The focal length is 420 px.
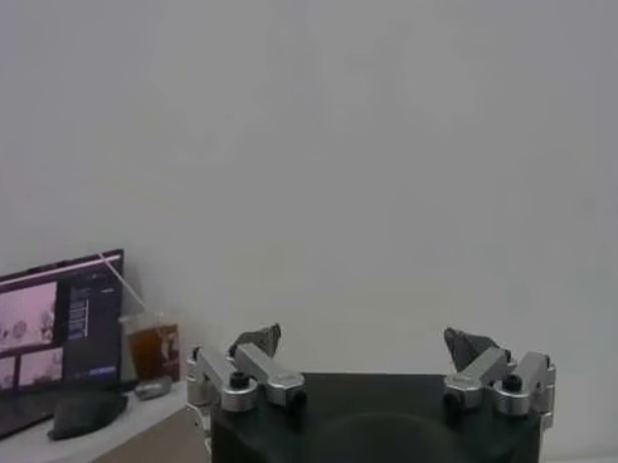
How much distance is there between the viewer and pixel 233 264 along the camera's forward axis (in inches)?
29.94

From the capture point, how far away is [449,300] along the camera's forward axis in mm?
642

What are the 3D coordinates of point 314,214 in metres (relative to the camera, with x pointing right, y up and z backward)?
(0.010, 0.029, -0.718)

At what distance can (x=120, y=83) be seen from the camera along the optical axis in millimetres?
856

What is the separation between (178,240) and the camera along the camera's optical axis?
79.9cm

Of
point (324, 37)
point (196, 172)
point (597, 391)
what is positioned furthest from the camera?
point (196, 172)

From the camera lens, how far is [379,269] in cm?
67.9

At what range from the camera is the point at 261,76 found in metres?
0.761

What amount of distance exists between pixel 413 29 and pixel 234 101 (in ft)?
1.114

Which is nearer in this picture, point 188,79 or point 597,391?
point 597,391

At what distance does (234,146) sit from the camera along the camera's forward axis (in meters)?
0.771

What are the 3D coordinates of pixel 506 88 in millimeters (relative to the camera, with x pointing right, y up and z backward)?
(314, 227, -630)

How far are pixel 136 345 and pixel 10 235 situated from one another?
1.506 feet

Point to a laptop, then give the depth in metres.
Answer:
(45, 327), 0.828 metres

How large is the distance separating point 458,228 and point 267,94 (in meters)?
0.410

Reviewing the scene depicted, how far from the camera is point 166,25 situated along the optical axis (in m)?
0.828

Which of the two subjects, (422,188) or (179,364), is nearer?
(422,188)

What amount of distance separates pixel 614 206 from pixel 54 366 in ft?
3.244
